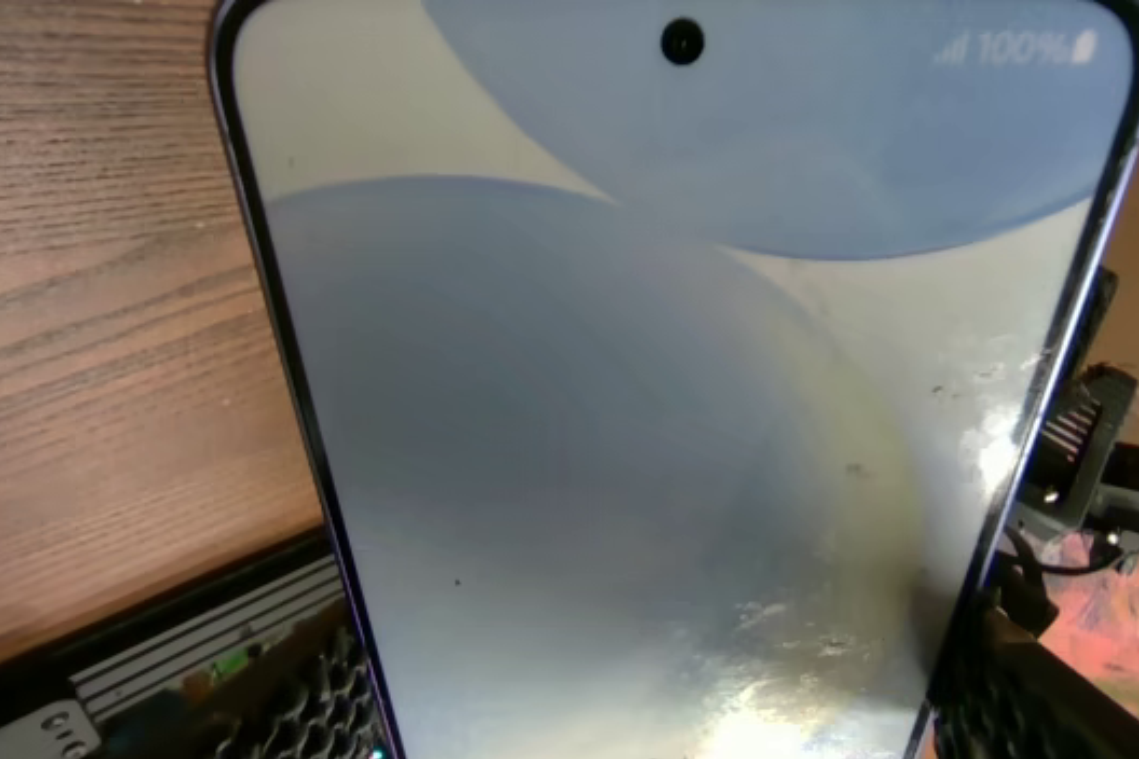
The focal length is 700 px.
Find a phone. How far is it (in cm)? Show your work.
Location: (671, 387)
Endpoints: (294, 388), (1053, 388)
Apparent span = 1053 − 294 = 759 px
True span ≈ 7.8 cm
Distance = focal length × true span / apparent span = 700 × 7.8 / 759 = 7.2 cm
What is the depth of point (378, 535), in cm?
8.1
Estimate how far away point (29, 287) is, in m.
0.19
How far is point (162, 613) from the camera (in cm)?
32.2
